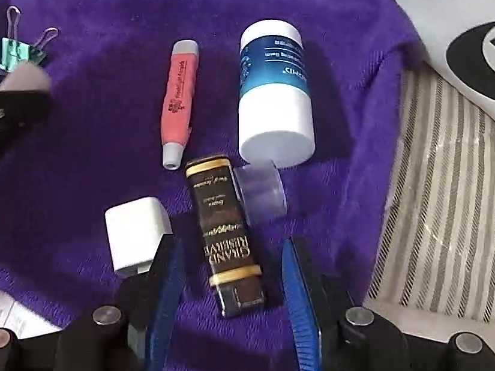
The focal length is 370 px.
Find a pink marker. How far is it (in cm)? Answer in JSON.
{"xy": [178, 98], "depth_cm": 20.3}
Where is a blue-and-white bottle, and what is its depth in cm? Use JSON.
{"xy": [277, 92], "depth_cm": 16.9}
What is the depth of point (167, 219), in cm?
16.1
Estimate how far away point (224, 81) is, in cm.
22.1
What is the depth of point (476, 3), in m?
0.146
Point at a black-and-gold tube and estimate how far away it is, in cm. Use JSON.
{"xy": [225, 230], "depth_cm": 16.4}
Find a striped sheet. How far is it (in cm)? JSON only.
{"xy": [465, 194], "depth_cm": 17.1}
